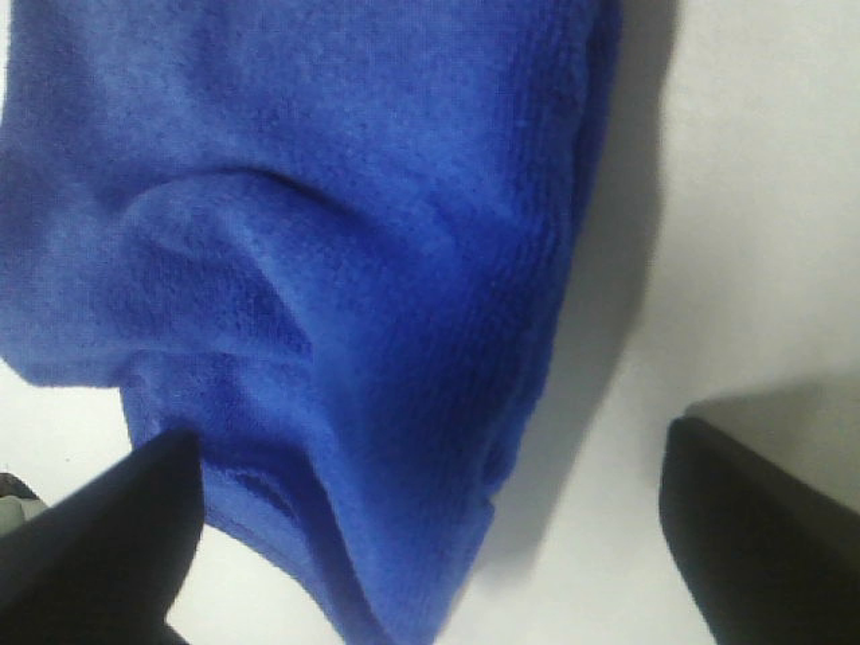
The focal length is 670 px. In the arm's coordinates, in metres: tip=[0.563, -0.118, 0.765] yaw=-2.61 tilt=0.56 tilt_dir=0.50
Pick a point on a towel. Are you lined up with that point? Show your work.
Towel: at (337, 269)
Where the gripper would land: (431, 474)
Gap right in the image ≈ -0.015 m
Gap up in the image ≈ 0.038 m
Image right, in the arm's axes = (cos(yaw), sin(yaw)) = (cos(-2.61), sin(-2.61)) = (-0.862, -0.507)
Image up, in the arm's axes = (-sin(yaw), cos(yaw)) = (0.507, -0.862)
Move = gap right × image right + gap up × image up = -0.015 × (-0.862, -0.507) + 0.038 × (0.507, -0.862) = (0.032, -0.025) m
New position = tip + move = (0.563, -0.118) + (0.032, -0.025) = (0.595, -0.143) m
Distance to move = √(0.032² + (-0.025)²) = 0.041 m
Lined up (within 0.02 m)? 0.041 ≥ 0.02, so no
